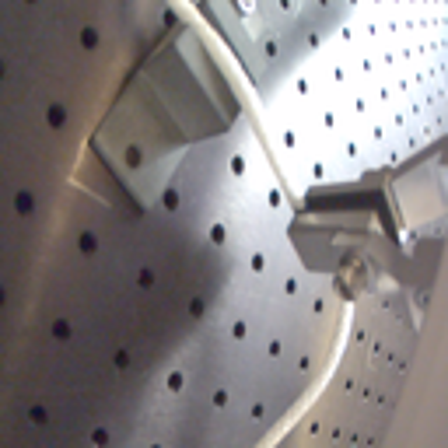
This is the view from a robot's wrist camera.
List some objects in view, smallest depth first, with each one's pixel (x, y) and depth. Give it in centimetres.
white cable: [204, 33]; 10.8 cm
metal bracket: [176, 96]; 12.4 cm
perforated metal panel: [194, 320]; 14.6 cm

